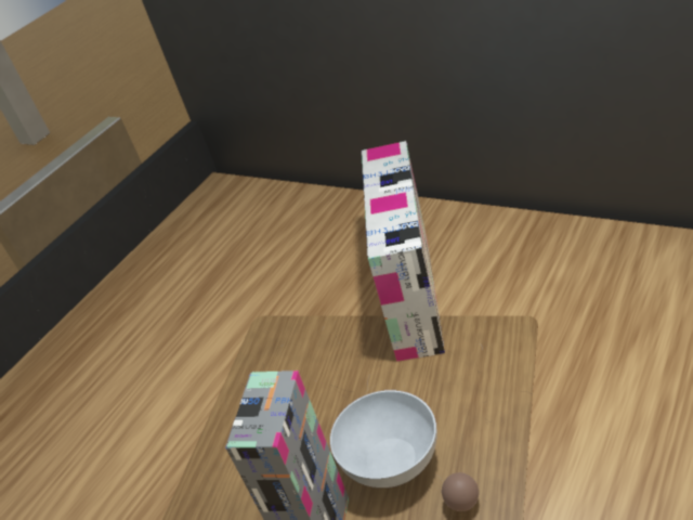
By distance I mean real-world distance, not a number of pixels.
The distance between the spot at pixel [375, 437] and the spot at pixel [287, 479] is 23.2 cm.
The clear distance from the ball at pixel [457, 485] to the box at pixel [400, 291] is 20.4 cm.
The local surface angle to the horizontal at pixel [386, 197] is 0 degrees.
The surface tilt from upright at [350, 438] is 36 degrees.
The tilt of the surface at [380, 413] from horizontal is 58 degrees.
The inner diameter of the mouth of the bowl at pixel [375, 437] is 11.8 cm.
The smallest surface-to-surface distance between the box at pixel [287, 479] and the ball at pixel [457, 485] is 10.9 cm.
